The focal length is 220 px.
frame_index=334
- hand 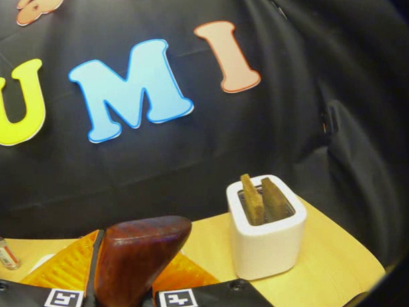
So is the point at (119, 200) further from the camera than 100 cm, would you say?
No.
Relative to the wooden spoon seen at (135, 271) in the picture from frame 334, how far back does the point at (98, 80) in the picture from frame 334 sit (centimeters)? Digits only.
51.5
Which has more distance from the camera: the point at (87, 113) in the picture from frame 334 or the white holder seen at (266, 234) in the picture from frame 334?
point at (87, 113) in the picture from frame 334
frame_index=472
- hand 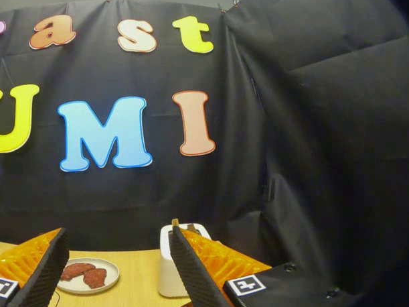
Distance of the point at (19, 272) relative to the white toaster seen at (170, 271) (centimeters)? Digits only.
40.8
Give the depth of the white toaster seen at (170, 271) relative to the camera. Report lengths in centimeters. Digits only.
40.0
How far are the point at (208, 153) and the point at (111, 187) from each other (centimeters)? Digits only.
42.5
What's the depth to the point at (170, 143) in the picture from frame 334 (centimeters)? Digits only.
66.2
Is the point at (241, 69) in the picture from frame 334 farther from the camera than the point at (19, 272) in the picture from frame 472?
Yes.
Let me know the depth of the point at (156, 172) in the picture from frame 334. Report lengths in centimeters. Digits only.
66.4
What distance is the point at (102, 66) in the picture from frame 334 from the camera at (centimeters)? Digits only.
56.9
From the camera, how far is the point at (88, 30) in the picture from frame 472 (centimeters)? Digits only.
70.4
